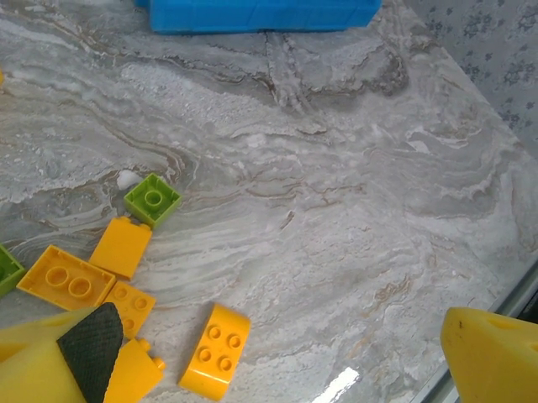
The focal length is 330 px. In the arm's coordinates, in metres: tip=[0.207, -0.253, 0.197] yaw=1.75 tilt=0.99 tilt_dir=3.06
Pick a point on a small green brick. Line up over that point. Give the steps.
Small green brick: at (152, 199)
Where the gripper would land: (193, 355)
Error right in the image: about -0.045 m
Error up in the image: about 0.115 m
Image right, in the arm's axes = (cos(yaw), sin(yaw)) = (cos(1.75), sin(1.75)) = (-0.178, 0.984)
Image up, in the arm's axes = (-sin(yaw), cos(yaw)) = (-0.984, -0.178)
Move = error right * image right + error up * image up = -0.045 * (-0.178, 0.984) + 0.115 * (-0.984, -0.178) = (-0.105, -0.065) m
New position = tip + move = (0.207, -0.253) + (-0.105, -0.065) = (0.102, -0.318) m
Distance to move = sqrt((-0.105)^2 + (-0.065)^2) = 0.123 m
Already lined up (within 0.02 m)? 0.123 >= 0.02, so no
